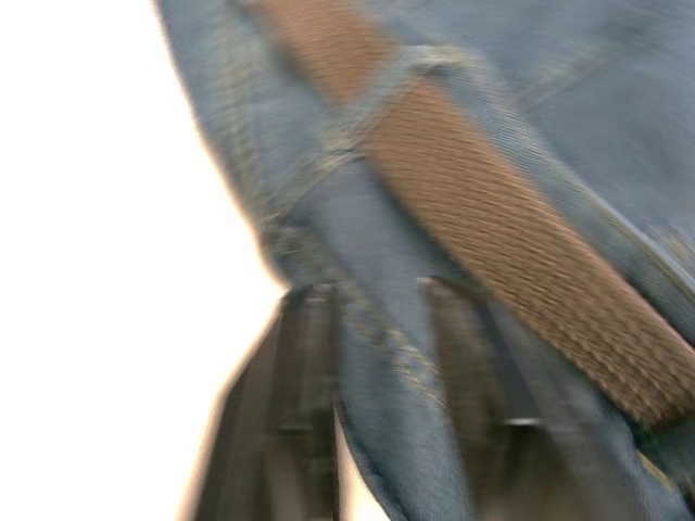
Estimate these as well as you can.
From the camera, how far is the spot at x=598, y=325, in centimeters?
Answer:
10.8
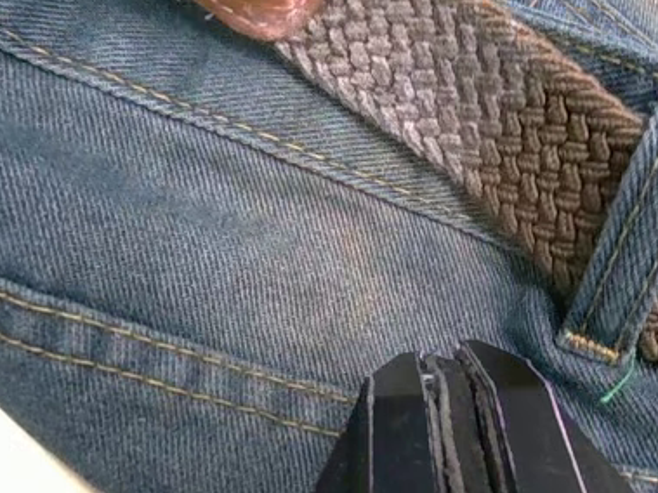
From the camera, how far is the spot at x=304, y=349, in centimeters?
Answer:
10.1
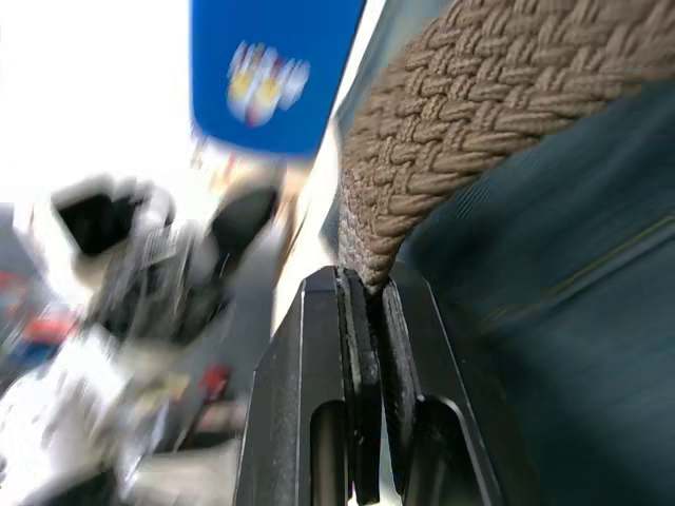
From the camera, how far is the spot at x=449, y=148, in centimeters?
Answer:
6.5
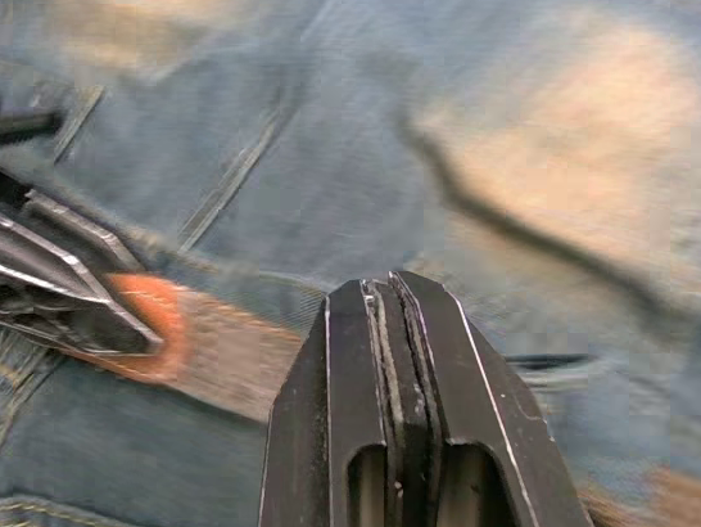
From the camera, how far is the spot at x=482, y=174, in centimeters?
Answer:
23.0
